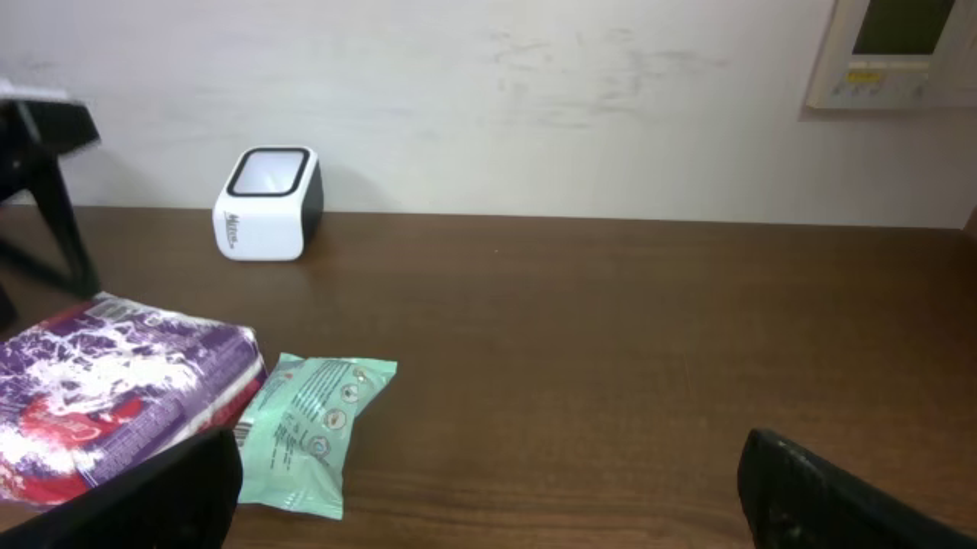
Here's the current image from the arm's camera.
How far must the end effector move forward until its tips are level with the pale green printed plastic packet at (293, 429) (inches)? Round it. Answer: 5in.
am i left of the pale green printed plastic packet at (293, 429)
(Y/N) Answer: N.
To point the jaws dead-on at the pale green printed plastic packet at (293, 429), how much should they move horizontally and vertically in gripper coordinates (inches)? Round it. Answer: Left 4in / down 4in.
